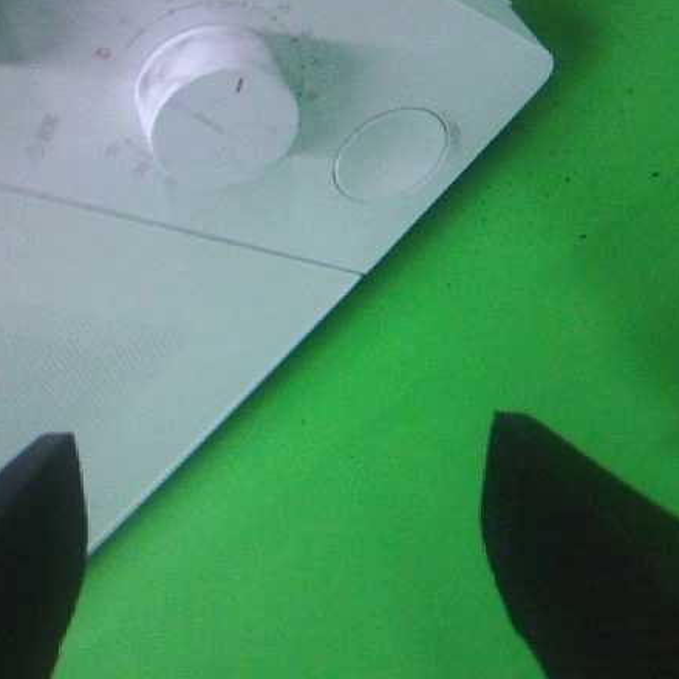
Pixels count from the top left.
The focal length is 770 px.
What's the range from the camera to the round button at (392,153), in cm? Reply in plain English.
In camera coordinates, the round button at (392,153) has a depth of 22.4 cm.
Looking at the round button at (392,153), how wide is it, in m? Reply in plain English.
A gripper closing on the round button at (392,153) needs an opening of about 0.035 m.
